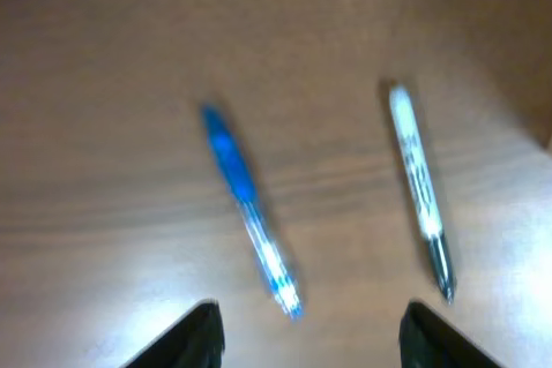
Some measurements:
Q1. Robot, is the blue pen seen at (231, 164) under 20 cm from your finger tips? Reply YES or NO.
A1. YES

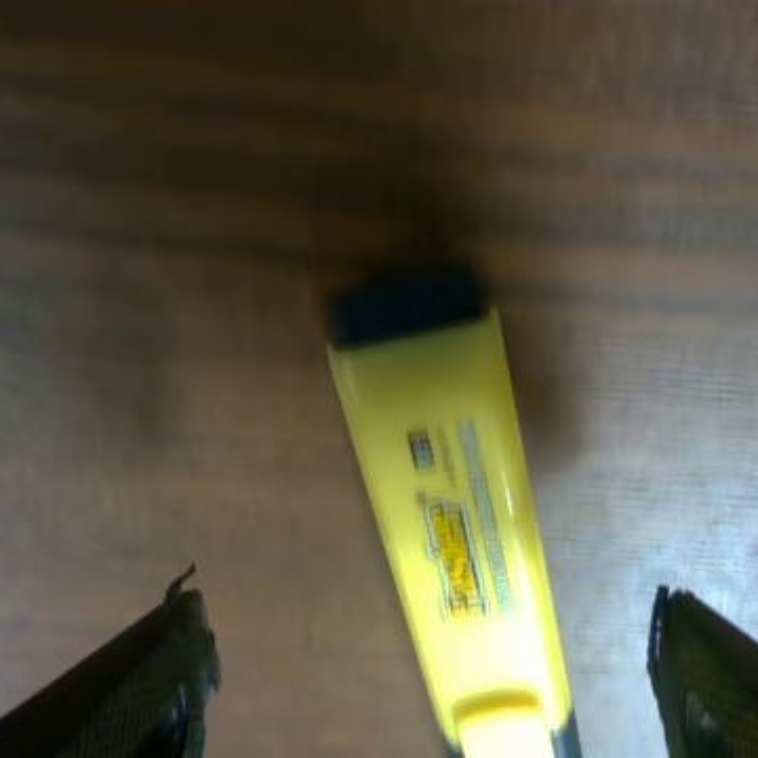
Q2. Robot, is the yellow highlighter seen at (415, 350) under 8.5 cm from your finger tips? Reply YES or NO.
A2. YES

